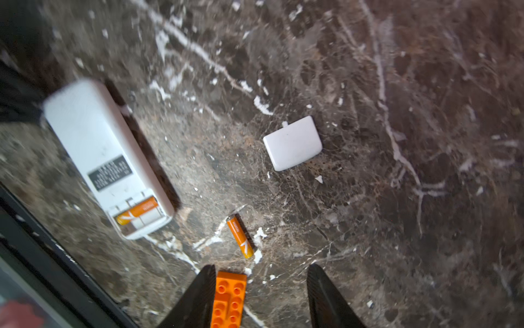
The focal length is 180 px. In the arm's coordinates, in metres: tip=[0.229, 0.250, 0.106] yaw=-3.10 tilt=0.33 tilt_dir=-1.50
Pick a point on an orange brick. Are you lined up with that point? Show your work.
Orange brick: pixel (228, 305)
Going straight down, the gripper lands at: (258, 210)
Gap right in the picture ≈ -0.032 m
Gap up in the picture ≈ -0.090 m
Picture right, in the arm's axes = (cos(yaw), sin(yaw)) = (cos(-3.10), sin(-3.10)) = (-0.999, -0.042)
Picture up, in the arm's axes = (-sin(yaw), cos(yaw)) = (0.042, -0.999)
Move = gap right · picture right + gap up · picture up = -0.032 · (-0.999, -0.042) + (-0.090) · (0.042, -0.999) = (0.028, 0.091) m
New position = tip + move = (0.229, 0.250) + (0.028, 0.091) = (0.257, 0.341) m
Distance to move = √(0.028² + 0.091²) = 0.095 m
Lined up (within 0.02 m)? 0.095 ≥ 0.02, so no
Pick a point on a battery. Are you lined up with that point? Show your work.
Battery: pixel (233, 223)
Going straight down, the gripper lands at: (258, 210)
Gap right in the picture ≈ -0.024 m
Gap up in the picture ≈ -0.009 m
Picture right, in the arm's axes = (cos(yaw), sin(yaw)) = (cos(-3.10), sin(-3.10)) = (-0.999, -0.042)
Picture up, in the arm's axes = (-sin(yaw), cos(yaw)) = (0.042, -0.999)
Move = gap right · picture right + gap up · picture up = -0.024 · (-0.999, -0.042) + (-0.009) · (0.042, -0.999) = (0.024, 0.010) m
New position = tip + move = (0.229, 0.250) + (0.024, 0.010) = (0.253, 0.260) m
Distance to move = √(0.024² + 0.010²) = 0.026 m
Lined up (within 0.02 m)? 0.026 ≥ 0.02, so no
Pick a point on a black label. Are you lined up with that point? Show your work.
Black label: pixel (115, 170)
Going straight down, the gripper lands at: (258, 210)
Gap right in the picture ≈ -0.124 m
Gap up in the picture ≈ 0.042 m
Picture right, in the arm's axes = (cos(yaw), sin(yaw)) = (cos(-3.10), sin(-3.10)) = (-0.999, -0.042)
Picture up, in the arm's axes = (-sin(yaw), cos(yaw)) = (0.042, -0.999)
Move = gap right · picture right + gap up · picture up = -0.124 · (-0.999, -0.042) + 0.042 · (0.042, -0.999) = (0.126, -0.037) m
New position = tip + move = (0.229, 0.250) + (0.126, -0.037) = (0.355, 0.213) m
Distance to move = √(0.126² + (-0.037)²) = 0.131 m
Lined up (within 0.02 m)? 0.131 ≥ 0.02, so no
